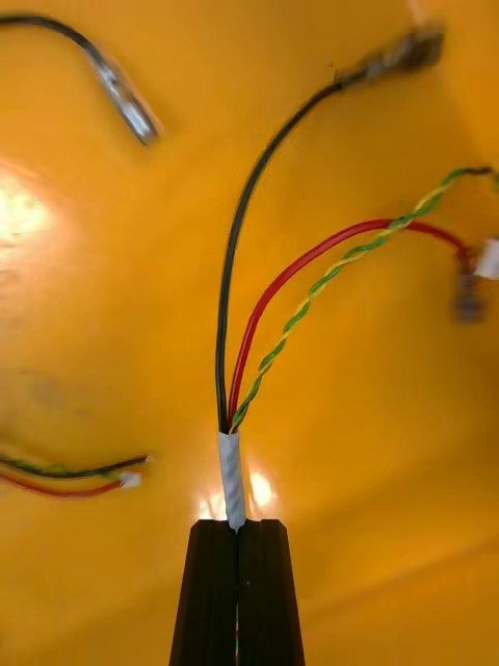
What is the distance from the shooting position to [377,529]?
5.48 inches

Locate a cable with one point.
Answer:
(234, 472)

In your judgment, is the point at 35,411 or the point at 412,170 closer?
the point at 412,170

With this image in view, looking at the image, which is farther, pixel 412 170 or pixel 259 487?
pixel 259 487

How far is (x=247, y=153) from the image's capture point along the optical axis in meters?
0.098

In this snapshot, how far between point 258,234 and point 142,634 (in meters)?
0.163

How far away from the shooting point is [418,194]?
3.93 inches

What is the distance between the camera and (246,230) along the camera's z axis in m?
0.104

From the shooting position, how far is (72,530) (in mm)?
143

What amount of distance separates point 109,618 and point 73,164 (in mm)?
166

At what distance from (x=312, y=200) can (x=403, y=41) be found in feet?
0.124

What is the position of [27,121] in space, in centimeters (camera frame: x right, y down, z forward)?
(-5.1, -5.0, 9.7)

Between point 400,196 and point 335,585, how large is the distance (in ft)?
0.444

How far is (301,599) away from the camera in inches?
5.98

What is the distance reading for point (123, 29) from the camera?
0.089m

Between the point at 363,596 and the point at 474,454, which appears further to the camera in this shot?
the point at 363,596

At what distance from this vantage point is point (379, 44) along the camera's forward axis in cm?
8.9

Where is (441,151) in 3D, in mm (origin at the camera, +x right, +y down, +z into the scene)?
(47, -43, 96)
